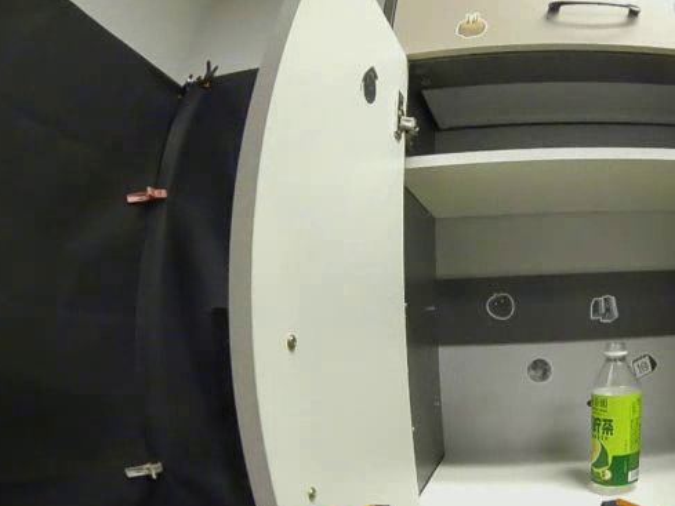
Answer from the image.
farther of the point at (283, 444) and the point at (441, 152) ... The point at (441, 152)
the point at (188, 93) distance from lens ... 119 cm
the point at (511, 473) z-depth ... 51 cm
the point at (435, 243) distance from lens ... 71 cm
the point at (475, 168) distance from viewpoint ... 48 cm
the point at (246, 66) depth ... 121 cm
